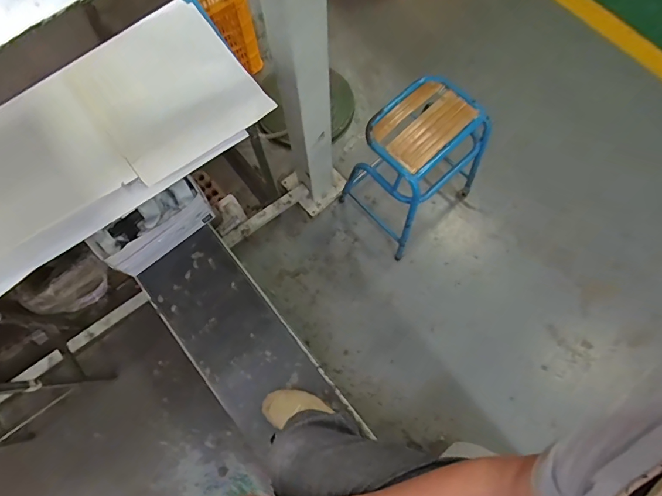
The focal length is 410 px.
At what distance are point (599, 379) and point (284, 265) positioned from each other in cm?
109.4

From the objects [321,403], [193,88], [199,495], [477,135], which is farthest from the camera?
[199,495]

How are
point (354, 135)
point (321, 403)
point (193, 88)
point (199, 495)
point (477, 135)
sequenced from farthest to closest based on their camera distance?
point (354, 135) → point (199, 495) → point (477, 135) → point (321, 403) → point (193, 88)

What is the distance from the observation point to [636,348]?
1.341 m

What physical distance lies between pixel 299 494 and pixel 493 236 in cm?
115.2

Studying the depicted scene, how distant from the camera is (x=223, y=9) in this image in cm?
142.4

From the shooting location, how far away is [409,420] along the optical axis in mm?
1305

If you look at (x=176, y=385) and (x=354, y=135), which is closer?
(x=176, y=385)

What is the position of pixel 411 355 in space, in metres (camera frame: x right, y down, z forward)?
(0.271, 0.362, 1.375)

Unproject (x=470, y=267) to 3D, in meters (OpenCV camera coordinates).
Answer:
(0.486, 0.067, 1.426)

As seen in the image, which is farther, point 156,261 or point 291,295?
point 291,295

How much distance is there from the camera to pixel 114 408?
132.3cm

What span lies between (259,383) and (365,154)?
84.7cm

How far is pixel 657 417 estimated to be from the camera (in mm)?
1248

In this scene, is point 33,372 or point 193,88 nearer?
point 193,88

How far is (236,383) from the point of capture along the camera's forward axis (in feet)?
3.482

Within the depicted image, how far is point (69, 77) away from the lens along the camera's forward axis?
85.1cm

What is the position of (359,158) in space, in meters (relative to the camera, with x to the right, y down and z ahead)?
(0.103, -0.322, 1.472)

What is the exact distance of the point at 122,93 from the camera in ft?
2.928

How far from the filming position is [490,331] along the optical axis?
1.399 metres

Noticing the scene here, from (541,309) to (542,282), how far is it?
0.298 ft

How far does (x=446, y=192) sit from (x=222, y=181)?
849mm

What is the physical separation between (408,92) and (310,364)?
752 millimetres
